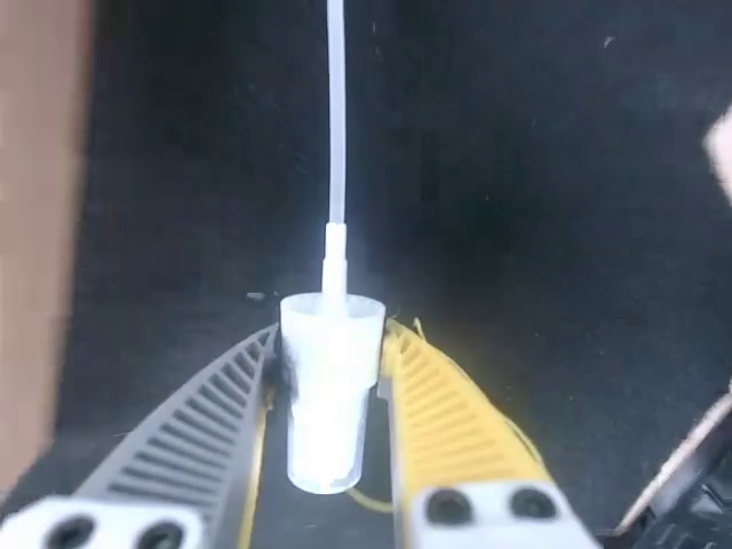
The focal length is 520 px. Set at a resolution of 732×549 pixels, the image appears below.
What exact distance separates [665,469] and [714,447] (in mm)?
16

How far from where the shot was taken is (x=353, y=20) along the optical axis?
12.8cm

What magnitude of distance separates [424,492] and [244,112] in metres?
0.10

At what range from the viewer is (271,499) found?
17.7 centimetres

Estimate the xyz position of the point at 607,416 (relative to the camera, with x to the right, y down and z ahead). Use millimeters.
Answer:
(78, 45, 161)

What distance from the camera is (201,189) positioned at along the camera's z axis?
0.473 ft

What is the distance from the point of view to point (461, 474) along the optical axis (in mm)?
85

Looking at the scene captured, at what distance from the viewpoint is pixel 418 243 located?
0.15 m

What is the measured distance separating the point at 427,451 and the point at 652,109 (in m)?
0.10

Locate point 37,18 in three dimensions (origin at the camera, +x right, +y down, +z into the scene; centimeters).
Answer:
(-7.9, -6.2, 12.9)

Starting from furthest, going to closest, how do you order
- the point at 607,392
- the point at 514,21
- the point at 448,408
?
the point at 607,392 > the point at 514,21 > the point at 448,408

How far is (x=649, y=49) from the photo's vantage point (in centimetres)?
12.7

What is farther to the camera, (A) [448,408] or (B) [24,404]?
(B) [24,404]

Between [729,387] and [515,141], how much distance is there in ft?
0.33

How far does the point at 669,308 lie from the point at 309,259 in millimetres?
103

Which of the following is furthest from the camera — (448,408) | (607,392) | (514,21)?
(607,392)

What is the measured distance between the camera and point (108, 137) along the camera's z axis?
0.14 metres

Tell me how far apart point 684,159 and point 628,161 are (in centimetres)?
1.4

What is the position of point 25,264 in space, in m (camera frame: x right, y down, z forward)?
(-0.097, -0.001, 0.155)

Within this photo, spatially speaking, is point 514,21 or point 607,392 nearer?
point 514,21

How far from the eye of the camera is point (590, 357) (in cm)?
15.5

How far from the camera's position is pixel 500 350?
15.5cm
